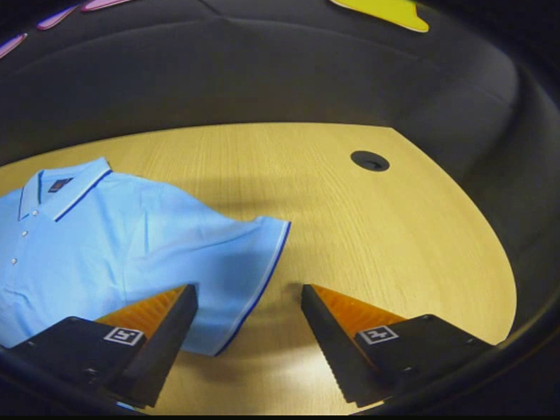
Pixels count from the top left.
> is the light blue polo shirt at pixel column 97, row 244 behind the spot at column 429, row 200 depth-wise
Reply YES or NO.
NO.
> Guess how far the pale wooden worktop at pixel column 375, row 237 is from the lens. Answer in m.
Depth: 0.234 metres.
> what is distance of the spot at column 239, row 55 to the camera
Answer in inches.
10.5 inches, roughly.
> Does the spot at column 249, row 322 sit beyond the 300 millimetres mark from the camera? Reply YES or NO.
NO.
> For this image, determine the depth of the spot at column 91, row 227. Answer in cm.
18.5 centimetres or so.
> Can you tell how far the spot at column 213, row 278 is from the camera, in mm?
Somewhere near 175 millimetres.
